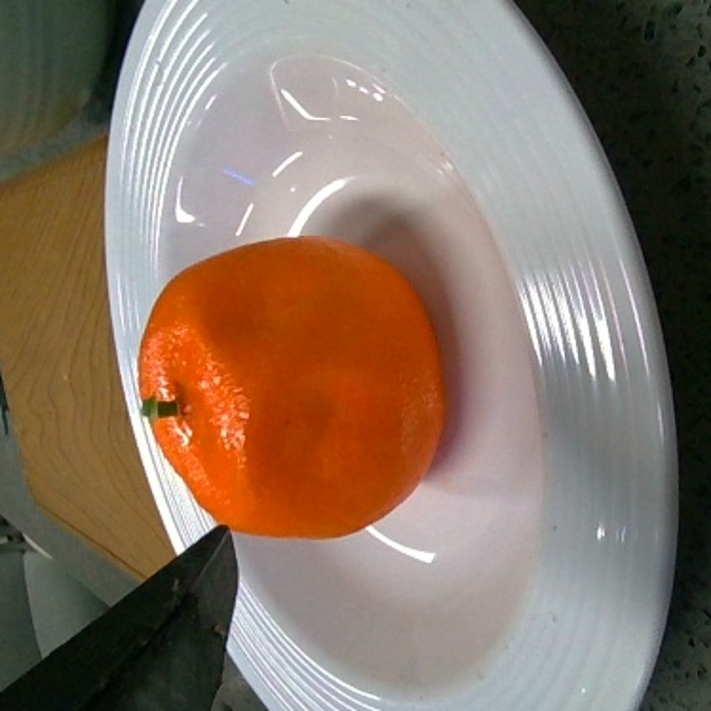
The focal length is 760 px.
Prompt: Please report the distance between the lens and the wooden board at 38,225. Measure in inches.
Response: Somewhere near 15.1 in.

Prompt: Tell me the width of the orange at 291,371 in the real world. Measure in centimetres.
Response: 6.8 cm

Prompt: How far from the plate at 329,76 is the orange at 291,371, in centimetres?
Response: The distance is about 6.9 cm.

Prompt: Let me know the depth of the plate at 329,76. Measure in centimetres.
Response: It's about 17.1 cm away.

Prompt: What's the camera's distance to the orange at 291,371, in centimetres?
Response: Close to 15.5 cm.

